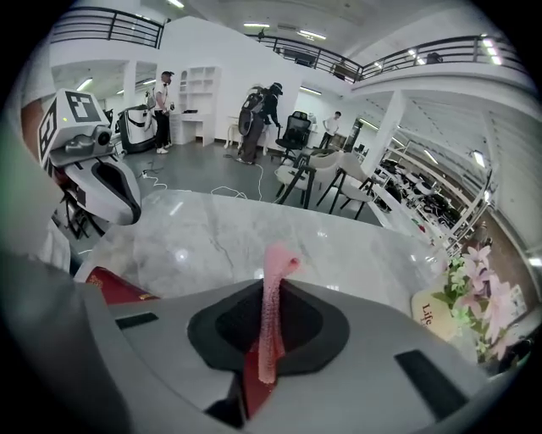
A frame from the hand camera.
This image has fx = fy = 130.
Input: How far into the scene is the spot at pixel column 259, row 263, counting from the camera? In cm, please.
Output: That's 17.9 centimetres.
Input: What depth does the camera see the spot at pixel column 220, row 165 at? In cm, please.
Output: Close to 201.7 centimetres.
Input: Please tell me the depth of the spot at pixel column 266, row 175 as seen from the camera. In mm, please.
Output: 2098 millimetres or so.
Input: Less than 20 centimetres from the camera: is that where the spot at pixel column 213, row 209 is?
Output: No
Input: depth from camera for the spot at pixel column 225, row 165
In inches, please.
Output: The spot at pixel column 225, row 165 sits about 80.7 inches away.
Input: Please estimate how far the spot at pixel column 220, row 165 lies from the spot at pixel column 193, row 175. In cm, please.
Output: I get 54.2 centimetres.
